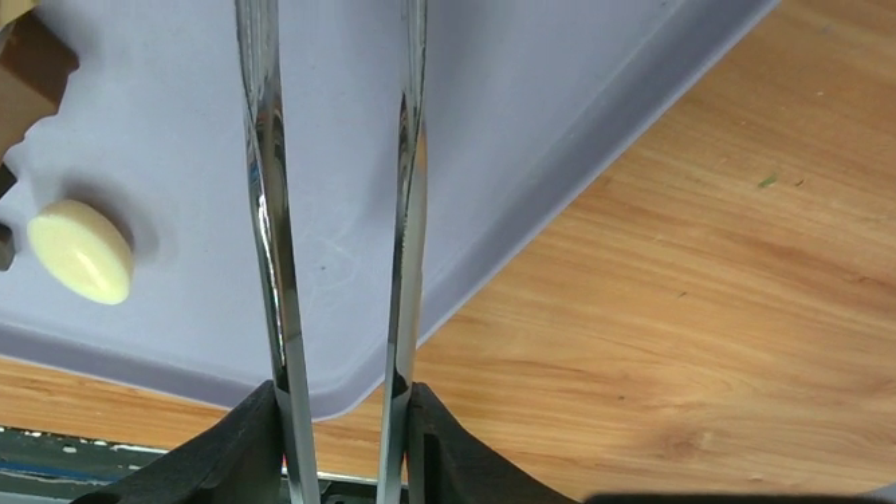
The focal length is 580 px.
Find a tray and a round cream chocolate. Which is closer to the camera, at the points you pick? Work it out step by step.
Tray: pixel (553, 74), depth ≈ 13.8 cm
Round cream chocolate: pixel (79, 244), depth ≈ 17.2 cm
Comparison: 13.8 < 17.2
Closer to the camera: tray
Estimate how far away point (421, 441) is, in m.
0.103
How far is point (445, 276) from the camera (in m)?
0.198
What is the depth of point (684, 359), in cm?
24.9
